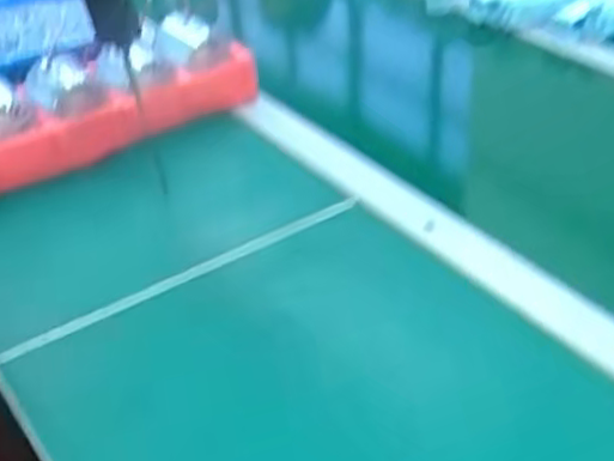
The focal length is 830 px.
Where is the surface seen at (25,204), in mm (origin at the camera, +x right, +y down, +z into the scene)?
(-234, -22, 692)

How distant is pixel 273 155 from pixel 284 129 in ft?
0.370

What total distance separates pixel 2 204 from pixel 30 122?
2.85 inches

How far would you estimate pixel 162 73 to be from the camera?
0.745 metres

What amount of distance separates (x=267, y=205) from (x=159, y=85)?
0.167 metres

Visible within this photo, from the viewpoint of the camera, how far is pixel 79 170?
2.378ft

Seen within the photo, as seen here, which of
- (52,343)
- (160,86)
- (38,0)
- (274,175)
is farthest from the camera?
(38,0)

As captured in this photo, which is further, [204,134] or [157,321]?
[204,134]

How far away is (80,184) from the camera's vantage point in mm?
707

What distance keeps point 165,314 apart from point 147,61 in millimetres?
288

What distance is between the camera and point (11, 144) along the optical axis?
0.689 metres

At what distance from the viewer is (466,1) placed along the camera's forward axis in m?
1.010

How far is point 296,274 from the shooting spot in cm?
57.7

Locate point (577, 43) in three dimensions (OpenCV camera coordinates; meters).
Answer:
(0.295, -0.204, 0.913)

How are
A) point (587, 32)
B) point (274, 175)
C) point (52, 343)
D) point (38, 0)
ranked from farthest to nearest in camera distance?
point (38, 0) > point (587, 32) > point (274, 175) > point (52, 343)

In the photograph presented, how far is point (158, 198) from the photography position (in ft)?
2.263

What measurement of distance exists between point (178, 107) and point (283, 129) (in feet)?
0.329

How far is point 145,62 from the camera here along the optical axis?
0.758 m

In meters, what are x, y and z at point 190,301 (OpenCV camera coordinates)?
(-0.080, 0.049, 0.575)

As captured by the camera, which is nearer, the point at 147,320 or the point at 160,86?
the point at 147,320

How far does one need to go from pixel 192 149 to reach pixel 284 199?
3.92 inches

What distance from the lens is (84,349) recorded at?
552 mm

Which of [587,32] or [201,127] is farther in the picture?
[587,32]
